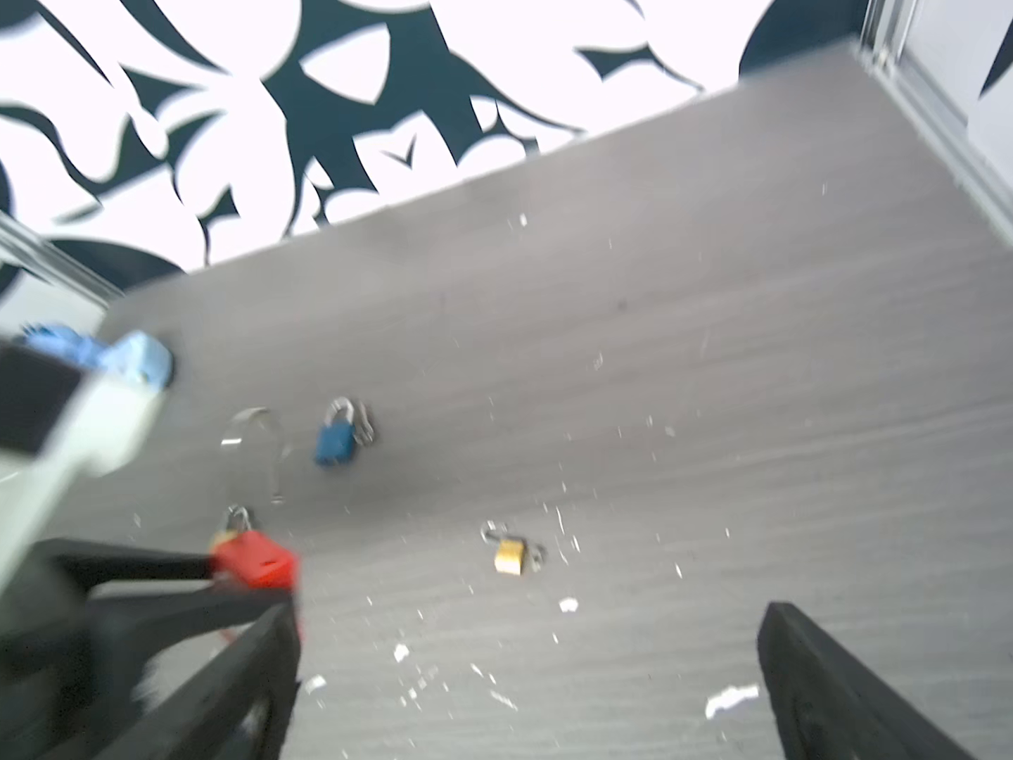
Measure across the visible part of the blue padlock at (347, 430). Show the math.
True size ≈ 6.6 cm
Endpoints: (336, 464), (357, 402)
Size in pixels = √((357 − 336)² + (464 − 402)²) = 65 px
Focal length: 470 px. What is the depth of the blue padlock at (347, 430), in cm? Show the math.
Distance from the camera = focal length × true size / size in pixels = 470 × 6.6 / 65 = 47.7 cm
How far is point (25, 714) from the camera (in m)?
0.13
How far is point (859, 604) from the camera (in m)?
0.30
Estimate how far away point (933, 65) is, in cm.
51.0
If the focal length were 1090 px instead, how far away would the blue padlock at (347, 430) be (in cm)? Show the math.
Distance from the camera = focal length × true size / size in pixels = 1090 × 6.6 / 65 = 110.7 cm
